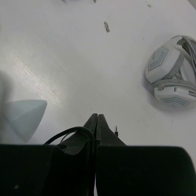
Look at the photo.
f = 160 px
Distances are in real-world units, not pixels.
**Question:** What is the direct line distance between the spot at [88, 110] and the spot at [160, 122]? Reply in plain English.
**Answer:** Roughly 201 millimetres in a straight line.

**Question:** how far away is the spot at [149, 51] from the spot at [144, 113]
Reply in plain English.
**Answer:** 183 millimetres or so.

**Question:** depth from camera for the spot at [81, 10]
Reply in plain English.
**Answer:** Approximately 427 millimetres.

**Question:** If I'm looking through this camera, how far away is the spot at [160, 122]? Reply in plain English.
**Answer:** Roughly 433 millimetres.

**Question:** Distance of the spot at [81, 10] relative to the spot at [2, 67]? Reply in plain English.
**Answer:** The distance is about 245 millimetres.

